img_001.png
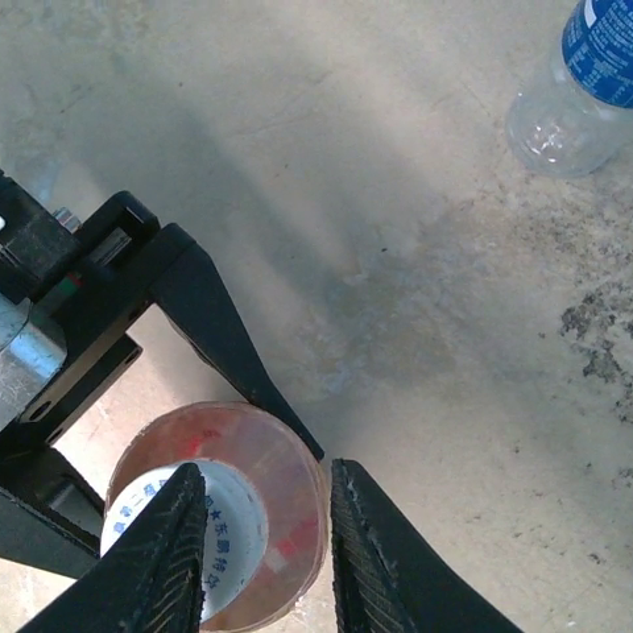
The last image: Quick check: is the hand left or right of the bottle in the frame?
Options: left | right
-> left
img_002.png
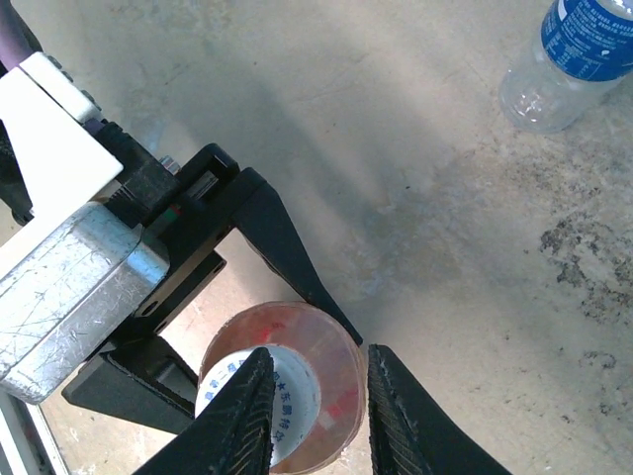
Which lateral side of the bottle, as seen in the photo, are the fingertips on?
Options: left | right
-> left
